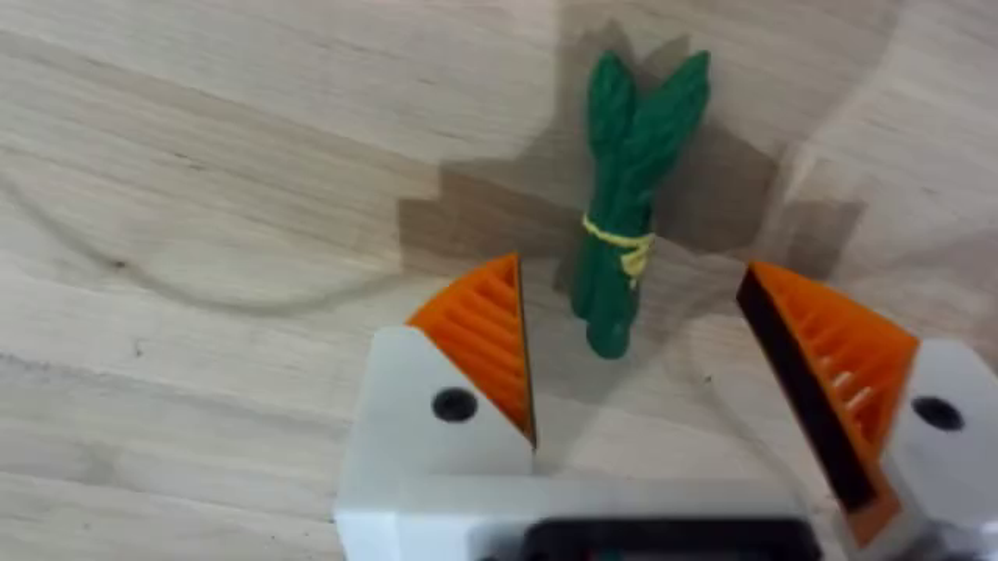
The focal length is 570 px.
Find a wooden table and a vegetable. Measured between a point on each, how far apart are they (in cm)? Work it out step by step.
Wooden table: pixel (189, 187), depth ≈ 18.7 cm
Vegetable: pixel (627, 194), depth ≈ 16.9 cm
Gap across the image ≈ 14.0 cm
Depth gap = 18.7 − 16.9 = 1.8 cm
Distance = √(gap across the image² + depth gap²) = √(14.0² + 1.8²) = 14.1 cm
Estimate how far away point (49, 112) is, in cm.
17.2
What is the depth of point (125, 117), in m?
0.174
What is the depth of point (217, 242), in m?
0.199
